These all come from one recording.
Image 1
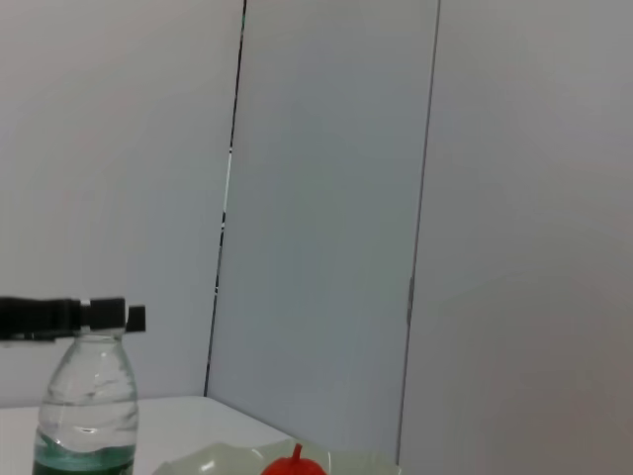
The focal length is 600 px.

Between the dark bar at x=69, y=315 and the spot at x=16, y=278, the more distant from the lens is the spot at x=16, y=278.
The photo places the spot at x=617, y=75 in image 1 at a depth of 0.470 m.
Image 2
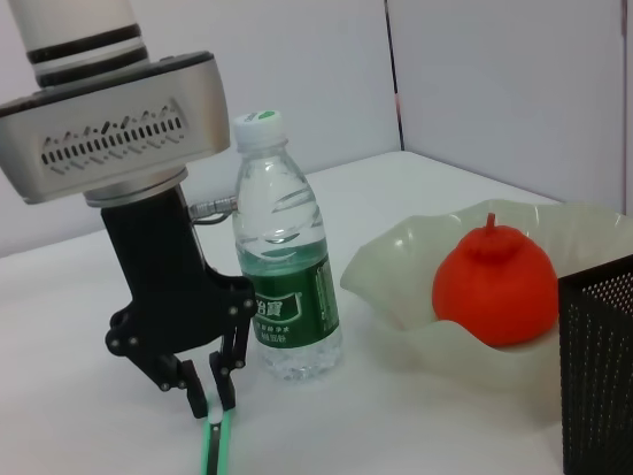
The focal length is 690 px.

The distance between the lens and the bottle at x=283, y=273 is 0.441 m.
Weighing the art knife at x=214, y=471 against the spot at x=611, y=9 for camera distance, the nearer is the art knife at x=214, y=471.
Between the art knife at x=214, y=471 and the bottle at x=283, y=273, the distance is 0.124 m.
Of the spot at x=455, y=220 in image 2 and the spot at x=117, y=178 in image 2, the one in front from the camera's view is the spot at x=117, y=178 in image 2.
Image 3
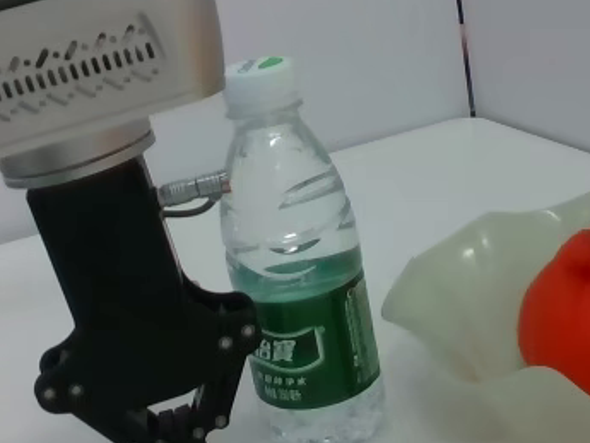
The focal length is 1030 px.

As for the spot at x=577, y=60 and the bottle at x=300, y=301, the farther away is the spot at x=577, y=60.
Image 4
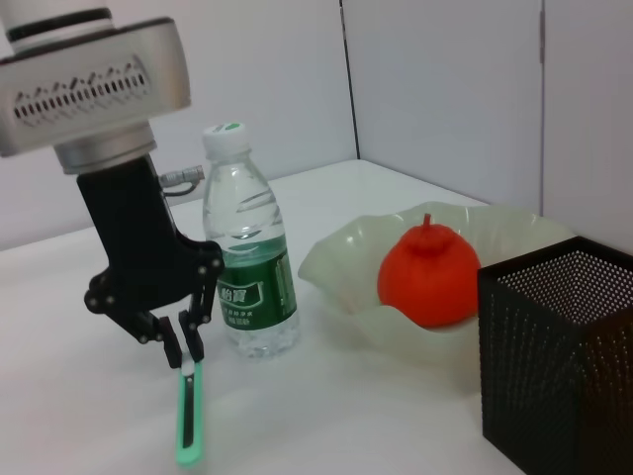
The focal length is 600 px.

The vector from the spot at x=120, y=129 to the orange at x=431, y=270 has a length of 0.254 m.
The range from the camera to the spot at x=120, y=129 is 0.307 m.
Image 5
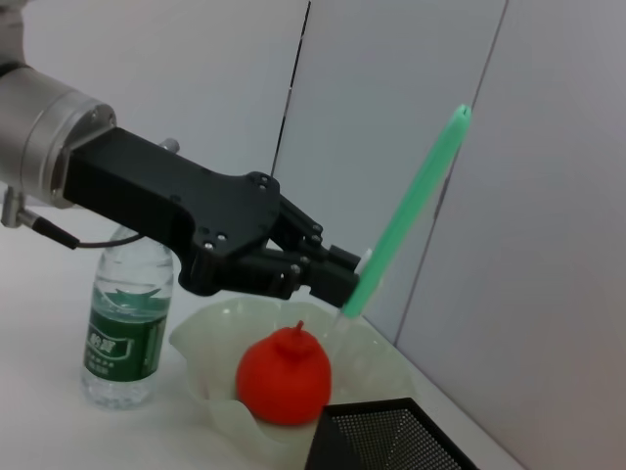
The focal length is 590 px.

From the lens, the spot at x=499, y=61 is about 0.585 m away.
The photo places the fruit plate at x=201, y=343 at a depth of 0.541 m.
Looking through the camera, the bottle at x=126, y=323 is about 0.457 m away.
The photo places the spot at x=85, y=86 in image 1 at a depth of 0.806 m.
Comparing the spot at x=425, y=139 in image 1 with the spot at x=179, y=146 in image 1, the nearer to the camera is the spot at x=425, y=139 in image 1.
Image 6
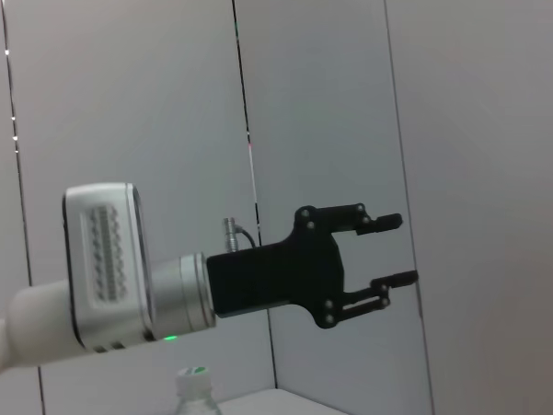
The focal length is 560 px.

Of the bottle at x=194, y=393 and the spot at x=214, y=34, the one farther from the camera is the spot at x=214, y=34.
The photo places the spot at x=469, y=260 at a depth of 0.639 m.
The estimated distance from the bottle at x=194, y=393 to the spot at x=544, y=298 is 0.355 m.
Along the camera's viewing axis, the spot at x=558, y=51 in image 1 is 0.513 m out.
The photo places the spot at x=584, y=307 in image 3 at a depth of 0.455 m.
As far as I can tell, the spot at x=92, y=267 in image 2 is 0.740 m from the camera.
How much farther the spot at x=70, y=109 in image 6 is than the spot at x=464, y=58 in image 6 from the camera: 0.296 m.
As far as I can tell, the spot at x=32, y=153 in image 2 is 0.297 m from the camera.
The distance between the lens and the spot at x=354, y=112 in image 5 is 0.798 m.
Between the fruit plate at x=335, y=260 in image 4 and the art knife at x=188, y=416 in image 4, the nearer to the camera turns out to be the art knife.
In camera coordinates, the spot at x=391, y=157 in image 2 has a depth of 0.947 m.
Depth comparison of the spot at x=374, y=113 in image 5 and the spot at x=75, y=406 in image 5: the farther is the spot at x=374, y=113 in image 5.
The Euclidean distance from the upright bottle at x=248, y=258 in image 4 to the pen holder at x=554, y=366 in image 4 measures 0.229 m.
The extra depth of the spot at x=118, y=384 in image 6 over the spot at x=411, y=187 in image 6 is 0.214 m.
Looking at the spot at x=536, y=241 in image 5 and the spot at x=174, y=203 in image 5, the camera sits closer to the spot at x=174, y=203 in image 5.
